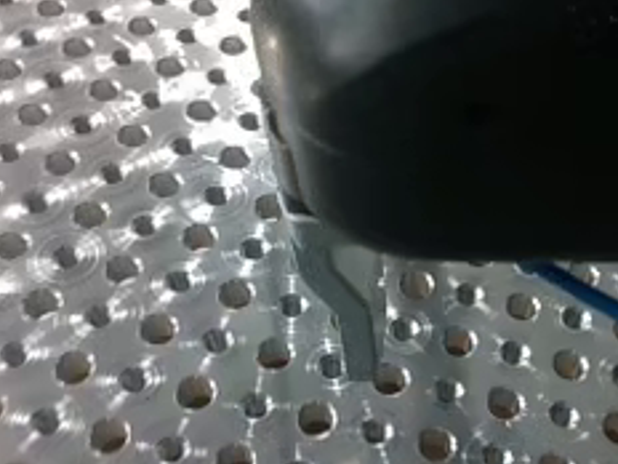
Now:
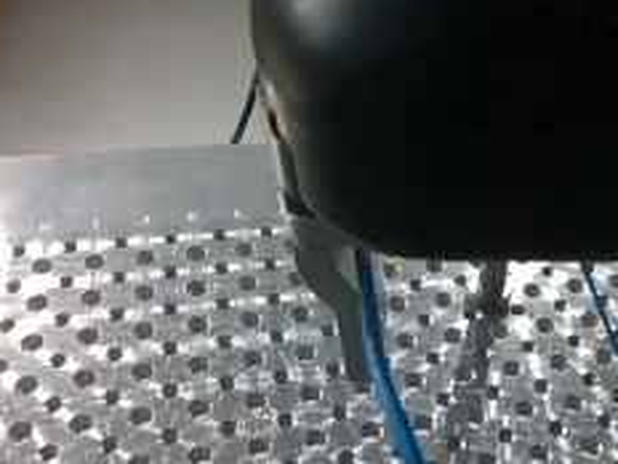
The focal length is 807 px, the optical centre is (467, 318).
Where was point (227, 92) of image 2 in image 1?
out of view
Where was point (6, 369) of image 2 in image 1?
out of view
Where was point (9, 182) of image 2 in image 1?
out of view
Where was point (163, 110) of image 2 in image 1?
out of view
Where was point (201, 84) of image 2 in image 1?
out of view
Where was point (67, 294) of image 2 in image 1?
out of view
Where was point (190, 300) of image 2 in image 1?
out of view
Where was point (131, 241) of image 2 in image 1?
out of view
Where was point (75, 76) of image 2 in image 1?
out of view
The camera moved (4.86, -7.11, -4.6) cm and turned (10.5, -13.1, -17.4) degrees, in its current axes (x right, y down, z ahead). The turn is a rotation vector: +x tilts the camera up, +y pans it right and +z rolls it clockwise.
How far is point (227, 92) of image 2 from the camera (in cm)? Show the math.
Match in image 1: out of view, so can't triangulate
Estimated depth ≈ 157.7 cm
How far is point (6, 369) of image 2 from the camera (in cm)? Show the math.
Match in image 1: out of view, so can't triangulate
Estimated depth ≈ 30.2 cm
